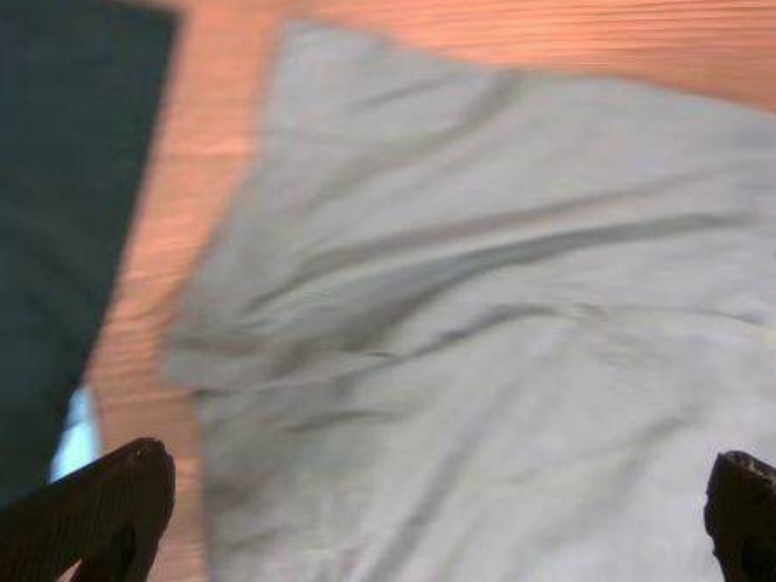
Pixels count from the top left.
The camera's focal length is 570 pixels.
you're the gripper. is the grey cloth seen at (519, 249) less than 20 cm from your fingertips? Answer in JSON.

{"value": false}

